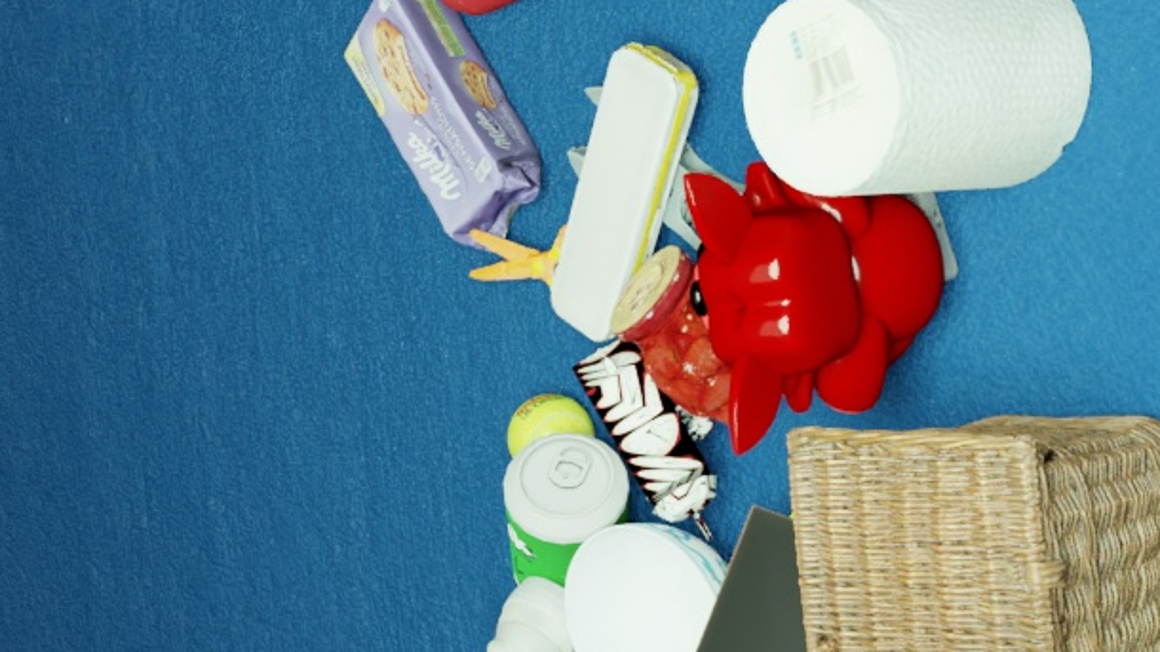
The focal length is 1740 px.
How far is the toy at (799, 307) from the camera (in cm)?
100.1
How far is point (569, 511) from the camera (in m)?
1.223
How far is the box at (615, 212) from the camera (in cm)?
119.0
